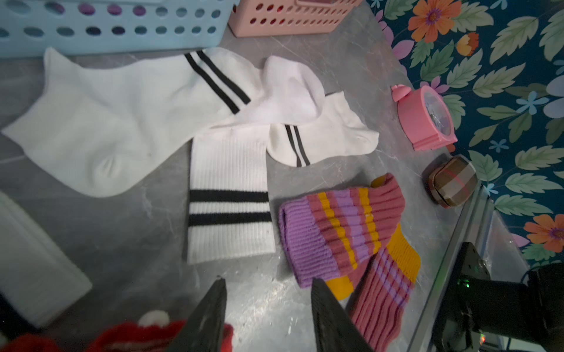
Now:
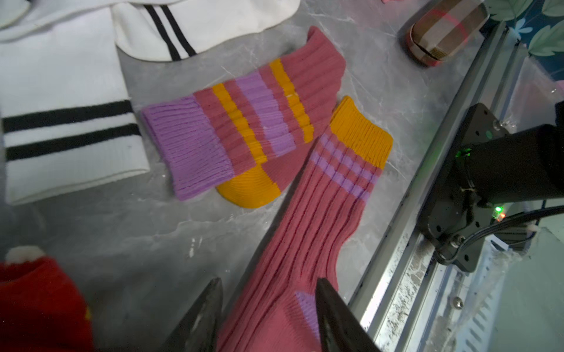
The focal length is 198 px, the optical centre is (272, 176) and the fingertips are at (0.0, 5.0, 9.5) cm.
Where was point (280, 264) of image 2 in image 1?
out of view
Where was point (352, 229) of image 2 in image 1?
[396, 333]
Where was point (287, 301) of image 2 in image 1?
out of view
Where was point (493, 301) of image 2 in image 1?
out of view
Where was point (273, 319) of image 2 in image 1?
out of view
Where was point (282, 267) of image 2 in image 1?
out of view
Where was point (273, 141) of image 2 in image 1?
[357, 250]
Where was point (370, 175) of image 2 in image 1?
[407, 287]
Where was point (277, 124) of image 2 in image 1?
[359, 236]
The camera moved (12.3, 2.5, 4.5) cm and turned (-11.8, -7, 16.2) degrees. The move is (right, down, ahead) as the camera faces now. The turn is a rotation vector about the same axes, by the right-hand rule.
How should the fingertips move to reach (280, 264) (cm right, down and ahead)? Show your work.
In image 1: out of view, so can't triangulate
Depth ≈ 15.1 cm
Right of the camera ≈ 0.6 cm
Down from the camera ≈ 6.3 cm
Offset = (right, down, depth) − fingertips = (0.6, 6.3, 15.1) − (0.0, 5.0, 9.5) = (0.6, 1.3, 5.6) cm
Between the fingers? no
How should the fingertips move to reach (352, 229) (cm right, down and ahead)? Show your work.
In image 1: (396, 333)
Lens distortion: small
Without the rotation = (396, 333) rotated by (11.8, 7, -16.2) degrees = (449, 246)
Disparity in x = 449 − 352 = 97 px
Pixels from centre = 449 − 272 = 177 px
Depth = (focal length × move right − pixels from centre × move ahead) / disparity = (198 × 12.3 − 177 × 4.5) / 97 = (2435.4 − 796.5) / 97 = 1638.9 / 97 = 16.9 cm
Right of the camera ≈ 6.8 cm
Down from the camera ≈ 4.2 cm
Offset = (right, down, depth) − fingertips = (6.8, 4.2, 16.9) − (0.0, 5.0, 9.5) = (6.8, -0.8, 7.4) cm
Between the fingers? no
